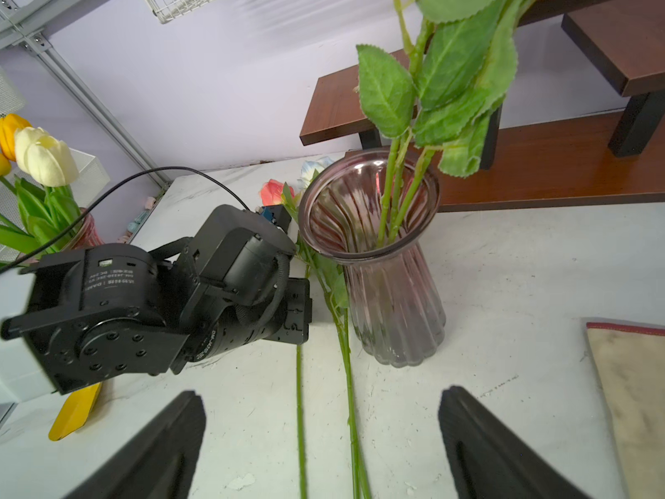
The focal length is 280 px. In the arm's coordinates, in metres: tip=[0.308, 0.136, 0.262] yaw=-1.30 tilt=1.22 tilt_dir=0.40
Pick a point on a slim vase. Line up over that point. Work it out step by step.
Slim vase: at (390, 277)
Spot straight below the gripper: (407, 475)
Offset right in the image: about 0.026 m (as if seen from straight overhead; perspective puts the point's pixel left of the landing spot)
Offset up in the image: about 0.095 m
Image right, in the arm's axes = (cos(yaw), sin(yaw)) = (cos(-1.30), sin(-1.30)) = (0.267, -0.964)
Image up, in the arm's axes = (-sin(yaw), cos(yaw)) = (0.964, 0.267)
Move = offset right * image right + offset up * image up = 0.026 * (0.267, -0.964) + 0.095 * (0.964, 0.267) = (0.099, 0.000) m
Goal = tip + move = (0.308, 0.136) + (0.099, 0.000) = (0.407, 0.136) m
Distance to move = sqrt(0.099^2 + 0.000^2) = 0.099 m
Already lined up (within 0.02 m)? 0.099 >= 0.02, so no
